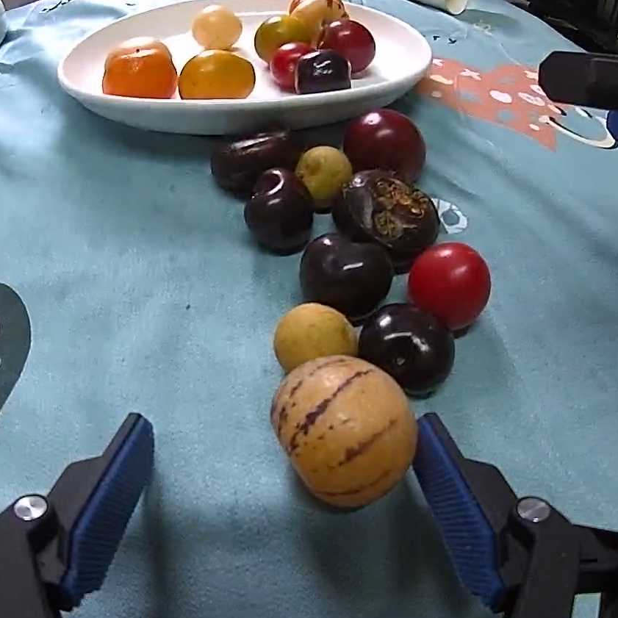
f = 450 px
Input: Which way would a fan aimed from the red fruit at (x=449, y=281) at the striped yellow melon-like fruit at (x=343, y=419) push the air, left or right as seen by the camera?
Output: Left
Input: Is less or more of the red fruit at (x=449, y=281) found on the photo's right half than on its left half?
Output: More
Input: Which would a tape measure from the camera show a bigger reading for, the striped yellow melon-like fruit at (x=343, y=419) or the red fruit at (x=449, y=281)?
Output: The red fruit
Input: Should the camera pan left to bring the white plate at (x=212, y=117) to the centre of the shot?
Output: Yes
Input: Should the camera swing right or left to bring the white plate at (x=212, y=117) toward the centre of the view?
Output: Left
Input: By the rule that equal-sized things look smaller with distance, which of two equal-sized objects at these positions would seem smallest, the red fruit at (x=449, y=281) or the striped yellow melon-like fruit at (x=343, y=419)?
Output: The red fruit
